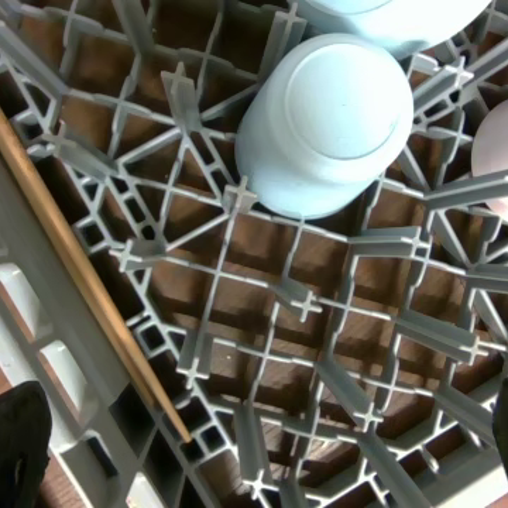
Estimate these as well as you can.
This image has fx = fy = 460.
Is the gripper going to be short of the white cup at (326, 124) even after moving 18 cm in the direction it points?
No.

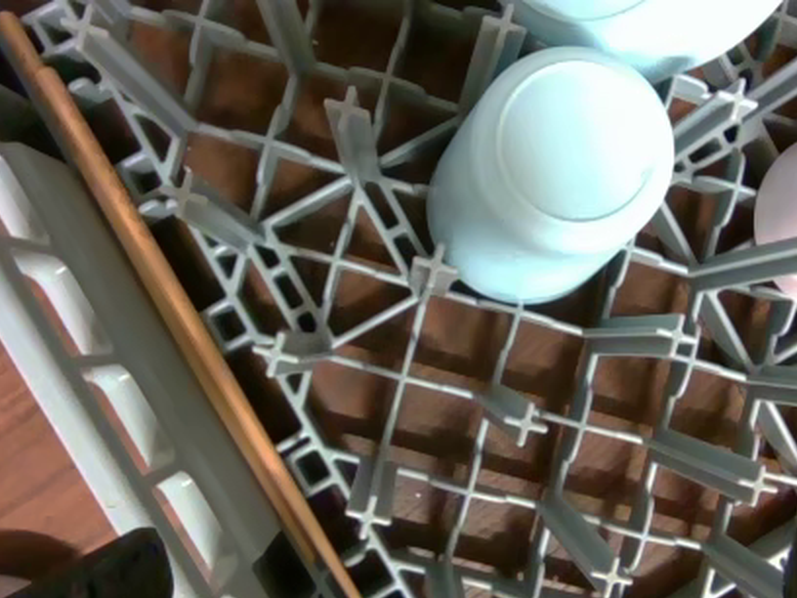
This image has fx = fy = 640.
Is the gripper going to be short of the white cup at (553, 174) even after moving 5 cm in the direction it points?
Yes.

